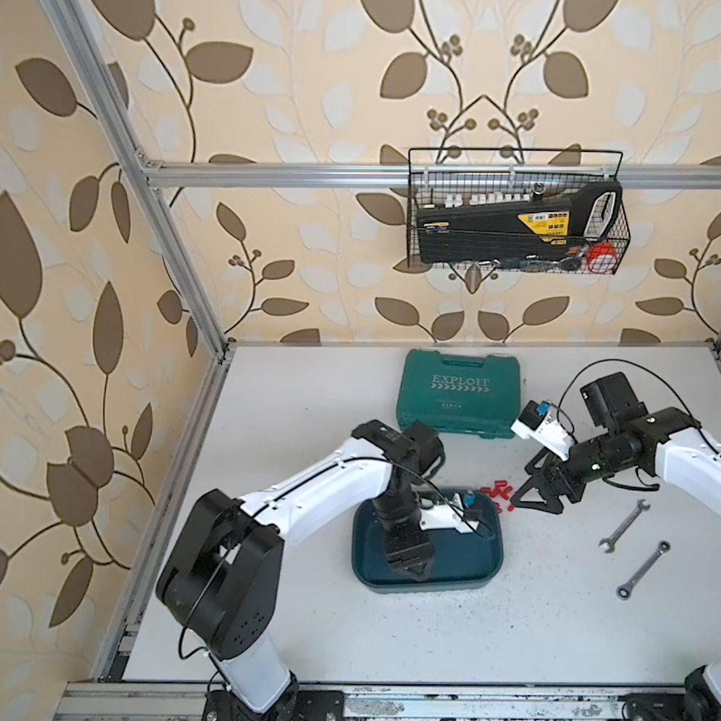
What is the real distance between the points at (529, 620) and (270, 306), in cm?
83.6
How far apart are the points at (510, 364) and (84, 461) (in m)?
0.788
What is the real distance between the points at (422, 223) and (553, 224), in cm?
20.7
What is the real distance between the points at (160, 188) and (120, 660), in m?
0.801
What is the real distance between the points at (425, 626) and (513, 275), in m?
0.708
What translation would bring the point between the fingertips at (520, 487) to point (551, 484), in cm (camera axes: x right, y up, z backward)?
3.0, 1.8, 8.9
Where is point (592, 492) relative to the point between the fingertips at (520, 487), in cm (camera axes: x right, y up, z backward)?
9.2, 0.5, 7.3
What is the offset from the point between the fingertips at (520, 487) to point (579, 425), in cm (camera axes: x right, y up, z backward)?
7.1, 10.0, 8.2
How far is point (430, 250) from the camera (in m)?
0.875
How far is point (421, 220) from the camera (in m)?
0.839
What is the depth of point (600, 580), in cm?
88.8
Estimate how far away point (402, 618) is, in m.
0.851
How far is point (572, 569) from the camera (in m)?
0.901
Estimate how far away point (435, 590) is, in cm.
86.6
